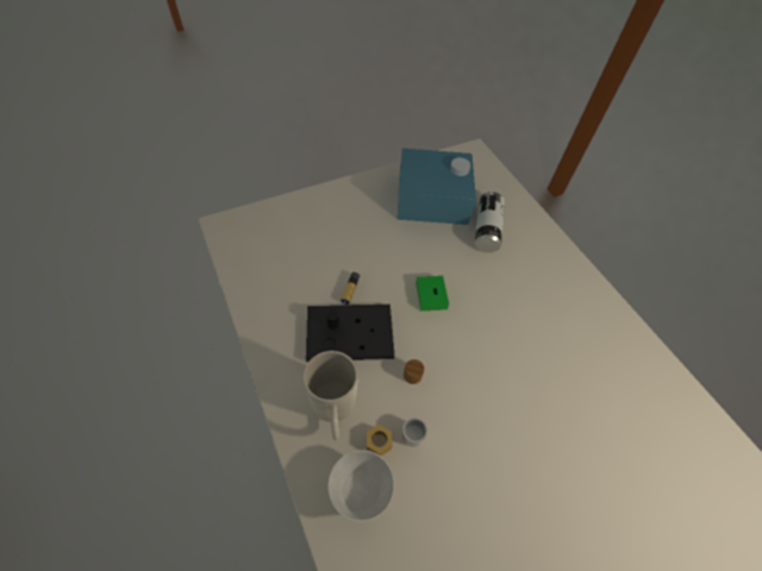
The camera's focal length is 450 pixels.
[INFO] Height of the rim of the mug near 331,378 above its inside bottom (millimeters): 101
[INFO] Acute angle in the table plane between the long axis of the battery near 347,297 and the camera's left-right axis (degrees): 74
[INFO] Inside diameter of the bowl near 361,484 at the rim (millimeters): 90
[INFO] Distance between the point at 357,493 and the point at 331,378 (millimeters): 180
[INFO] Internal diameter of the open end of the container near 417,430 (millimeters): 33
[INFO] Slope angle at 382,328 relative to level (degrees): 0
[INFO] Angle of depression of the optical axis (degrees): 56
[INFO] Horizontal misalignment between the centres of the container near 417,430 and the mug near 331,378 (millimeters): 140
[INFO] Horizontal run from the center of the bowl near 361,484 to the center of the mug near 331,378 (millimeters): 144
